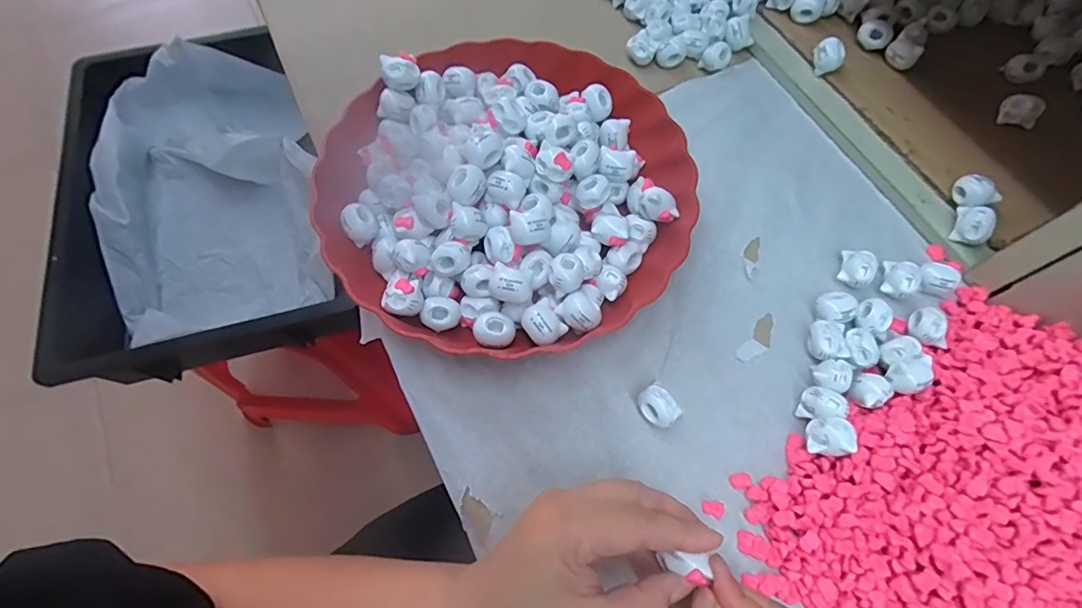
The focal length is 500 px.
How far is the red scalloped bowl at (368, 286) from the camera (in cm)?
33.9
